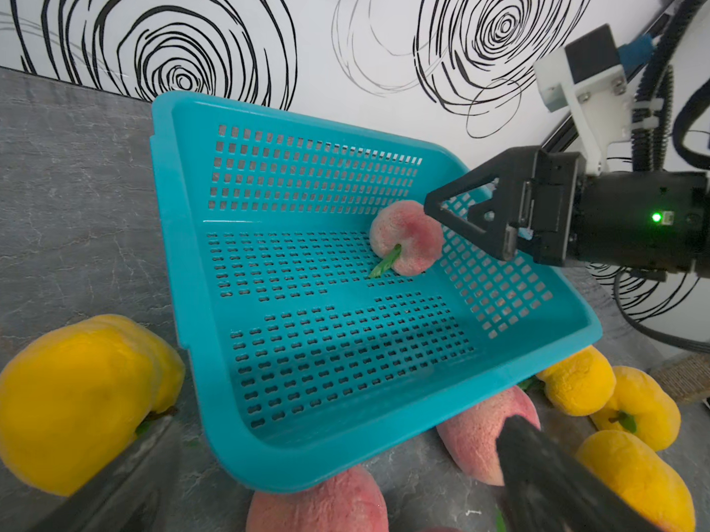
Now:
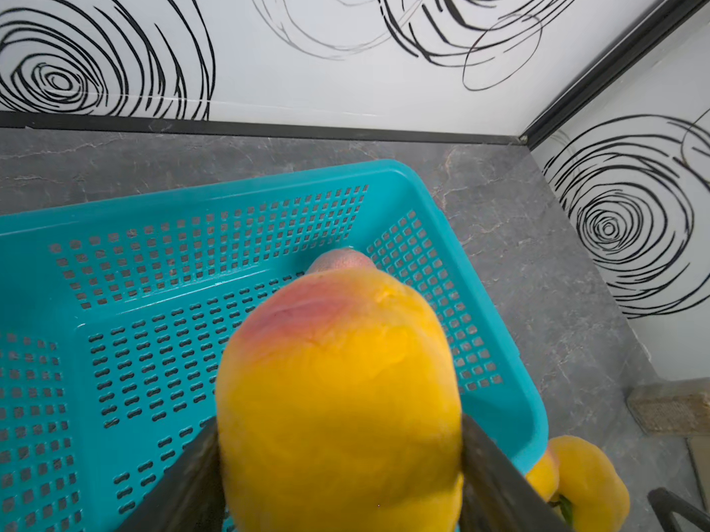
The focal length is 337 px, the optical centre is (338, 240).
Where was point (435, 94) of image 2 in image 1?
[446, 135]
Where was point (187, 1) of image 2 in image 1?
[290, 36]
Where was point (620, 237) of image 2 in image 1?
hidden
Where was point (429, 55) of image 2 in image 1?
[444, 102]
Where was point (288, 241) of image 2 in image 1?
[362, 195]
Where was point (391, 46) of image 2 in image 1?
[418, 91]
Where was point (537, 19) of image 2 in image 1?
[517, 84]
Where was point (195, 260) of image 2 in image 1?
[301, 187]
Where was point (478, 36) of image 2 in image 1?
[478, 92]
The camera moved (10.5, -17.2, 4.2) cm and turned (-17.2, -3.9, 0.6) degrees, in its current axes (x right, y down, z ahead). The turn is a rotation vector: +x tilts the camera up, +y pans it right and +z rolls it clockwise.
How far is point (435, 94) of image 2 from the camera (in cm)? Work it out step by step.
Same point in image 1: (446, 135)
Lens distortion: small, but non-square pixels can throw off triangulation
Depth by eye ~ 52.5 cm
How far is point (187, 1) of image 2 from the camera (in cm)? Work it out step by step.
Same point in image 1: (290, 36)
Lens distortion: small, but non-square pixels can throw off triangulation
Depth by eye ~ 32.2 cm
